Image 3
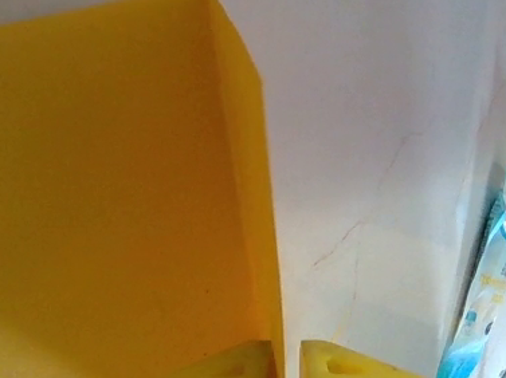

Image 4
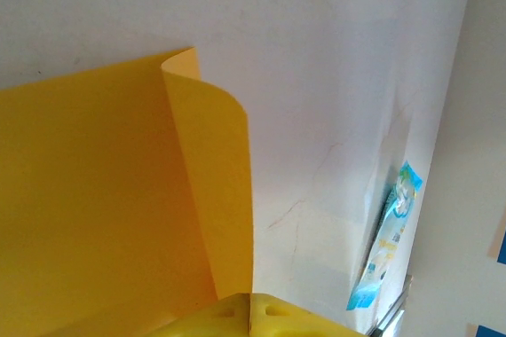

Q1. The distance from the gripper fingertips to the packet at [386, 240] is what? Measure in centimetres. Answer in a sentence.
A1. Measured from the fingertips, the packet at [386, 240] is 33.5 centimetres away.

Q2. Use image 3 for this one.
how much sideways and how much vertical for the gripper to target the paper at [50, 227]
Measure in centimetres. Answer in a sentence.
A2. Aligning the claw with the paper at [50, 227] in the gripper frame takes 5.0 centimetres to the left and 1.3 centimetres up.

